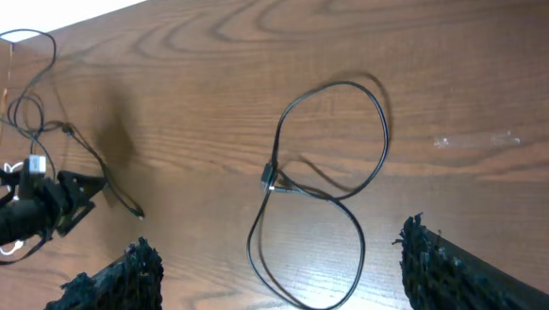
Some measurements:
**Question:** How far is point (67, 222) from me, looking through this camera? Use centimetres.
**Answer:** 48.8 centimetres

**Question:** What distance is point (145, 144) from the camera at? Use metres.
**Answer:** 0.582 metres

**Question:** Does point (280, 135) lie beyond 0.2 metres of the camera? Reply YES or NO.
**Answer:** YES

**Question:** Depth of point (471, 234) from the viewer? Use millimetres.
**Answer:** 348 millimetres

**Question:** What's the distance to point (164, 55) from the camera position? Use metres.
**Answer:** 0.580 metres

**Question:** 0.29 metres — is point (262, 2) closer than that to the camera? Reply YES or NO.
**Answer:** NO

